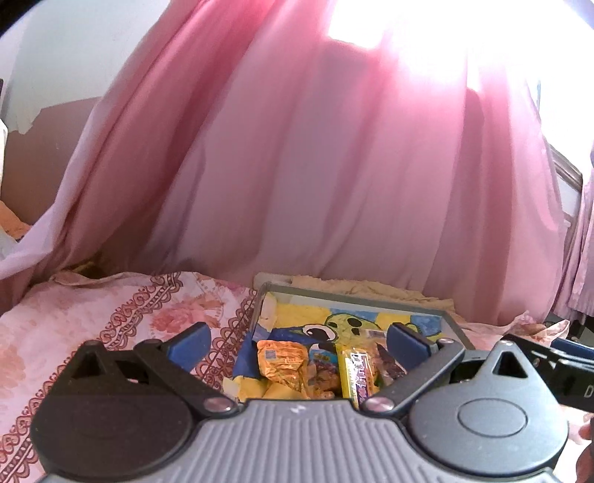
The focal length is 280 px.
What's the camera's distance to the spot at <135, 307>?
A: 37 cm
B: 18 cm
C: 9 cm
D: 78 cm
A
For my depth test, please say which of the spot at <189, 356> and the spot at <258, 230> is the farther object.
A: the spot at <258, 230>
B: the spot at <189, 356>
A
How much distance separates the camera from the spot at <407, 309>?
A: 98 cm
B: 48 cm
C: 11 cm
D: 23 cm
B
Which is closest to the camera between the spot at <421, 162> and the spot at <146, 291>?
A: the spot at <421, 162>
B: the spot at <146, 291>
B
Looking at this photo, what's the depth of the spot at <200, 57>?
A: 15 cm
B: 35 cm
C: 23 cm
B
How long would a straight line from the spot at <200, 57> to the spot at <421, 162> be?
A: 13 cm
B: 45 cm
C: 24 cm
B
